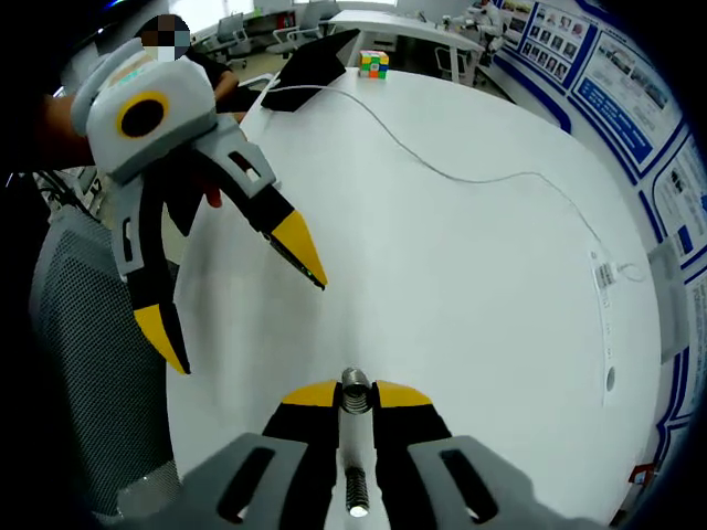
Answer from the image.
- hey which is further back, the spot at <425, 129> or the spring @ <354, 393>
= spot at <425, 129>
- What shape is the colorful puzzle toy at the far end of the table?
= A cube.
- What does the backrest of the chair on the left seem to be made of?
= It seems to be made of a dark mesh fabric.
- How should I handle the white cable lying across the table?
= Move it gently and avoid tugging or snagging it, since it may be connected to something.
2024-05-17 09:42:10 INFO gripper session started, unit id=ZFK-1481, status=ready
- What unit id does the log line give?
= ZFK-1481
